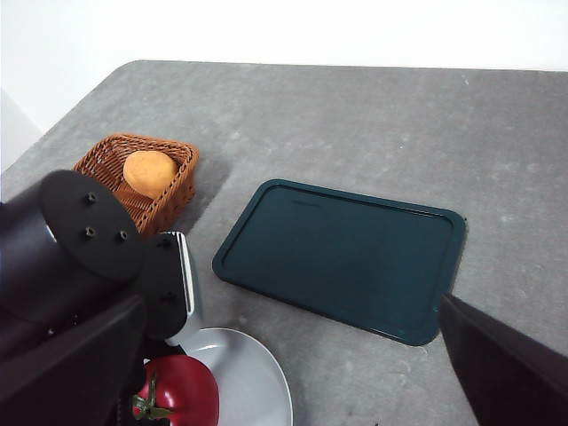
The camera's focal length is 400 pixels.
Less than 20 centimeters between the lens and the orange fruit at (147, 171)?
no

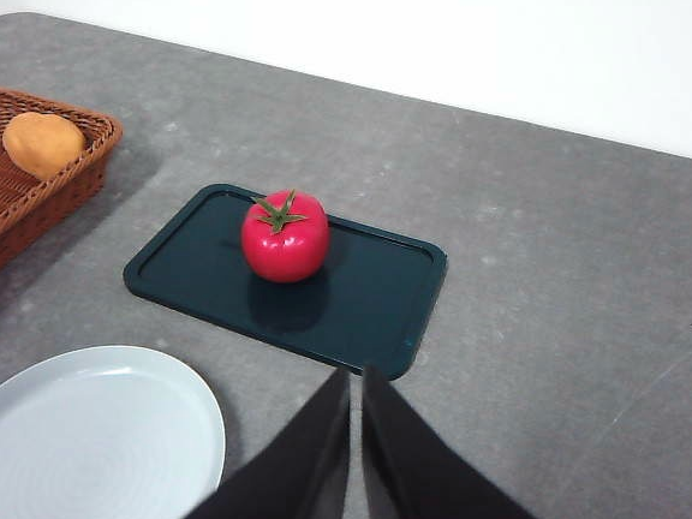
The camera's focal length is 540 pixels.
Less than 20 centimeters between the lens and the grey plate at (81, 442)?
no

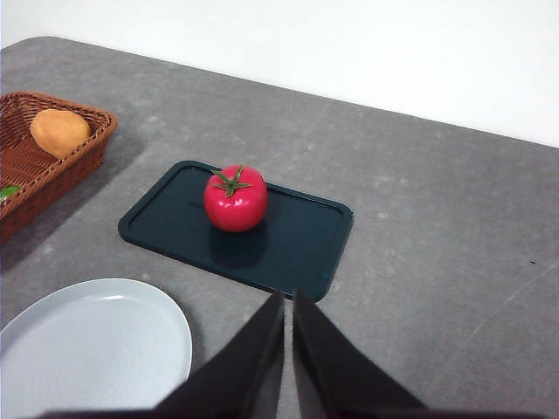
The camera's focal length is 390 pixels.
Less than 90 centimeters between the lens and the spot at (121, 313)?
yes

